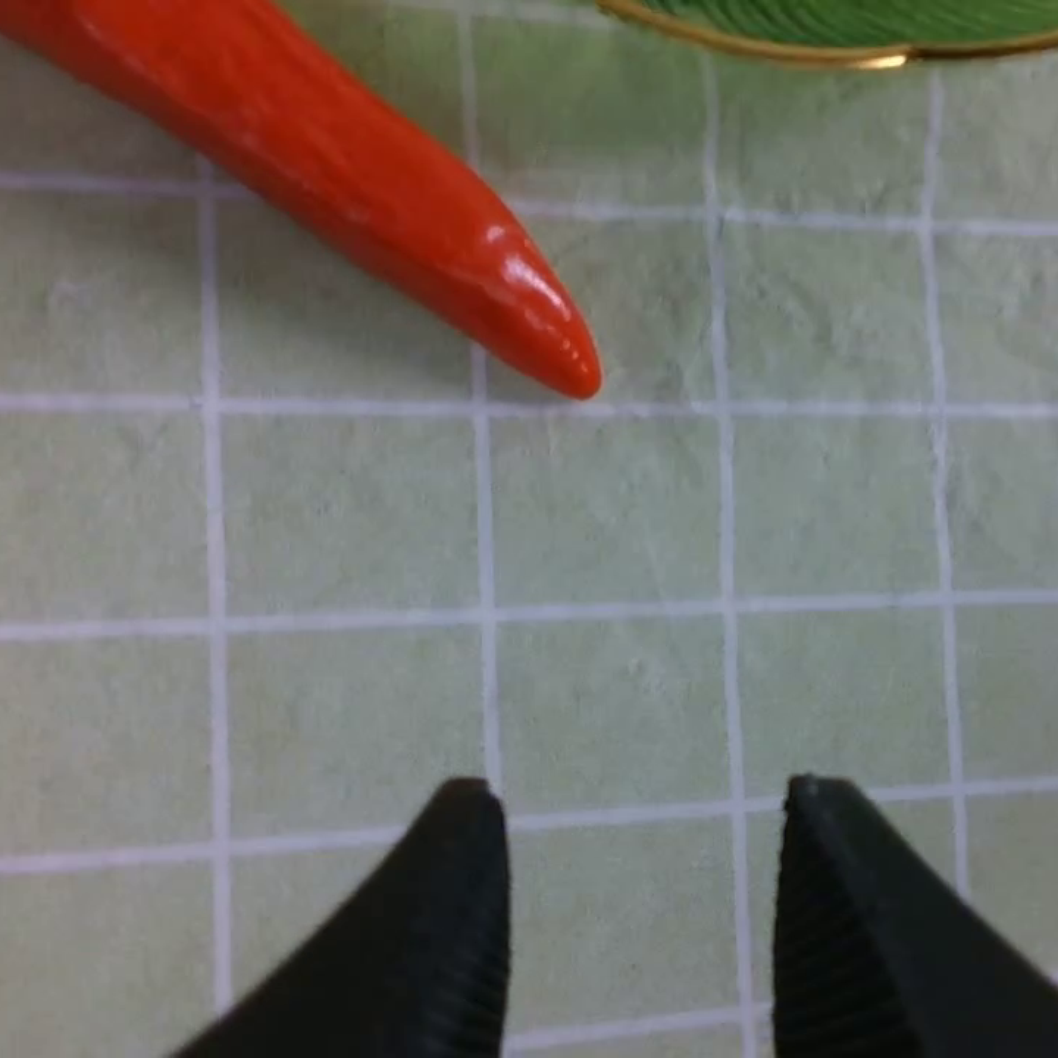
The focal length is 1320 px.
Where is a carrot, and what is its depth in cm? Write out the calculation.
Pixel: (210, 63)
Edge pixels: (269, 199), (350, 73)
Size in pixels = sqrt((350 - 269)^2 + (199 - 73)^2) = 150 px
Actual size ≈ 2.5 cm
Distance from the camera = focal length * actual size / size in pixels = 1320 * 2.5 / 150 = 22.0 cm
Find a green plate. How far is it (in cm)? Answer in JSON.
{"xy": [863, 46], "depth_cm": 24.3}
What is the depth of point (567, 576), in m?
0.254
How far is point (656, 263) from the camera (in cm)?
26.3
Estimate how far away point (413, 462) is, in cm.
24.8
